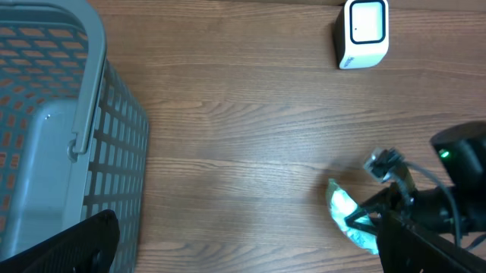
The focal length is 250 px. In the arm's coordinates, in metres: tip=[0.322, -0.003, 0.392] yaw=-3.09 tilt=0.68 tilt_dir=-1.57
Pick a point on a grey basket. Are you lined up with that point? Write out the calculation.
Grey basket: at (74, 123)
Spot straight below the gripper: (236, 199)
Offset right in the picture ≈ -0.149 m
Offset up in the picture ≈ 0.072 m
Picture right, in the arm's axes = (cos(yaw), sin(yaw)) = (cos(-3.09), sin(-3.09)) = (-0.999, -0.052)
Picture up, in the arm's axes = (-sin(yaw), cos(yaw)) = (0.052, -0.999)
Move = offset right · picture right + offset up · picture up = -0.149 · (-0.999, -0.052) + 0.072 · (0.052, -0.999) = (0.153, -0.064) m
New position = tip + move = (0.322, -0.003) + (0.153, -0.064) = (0.475, -0.067) m
Length of the move = √(0.153² + (-0.064)²) = 0.166 m
Lined up (within 0.02 m)? 0.166 ≥ 0.02, so no
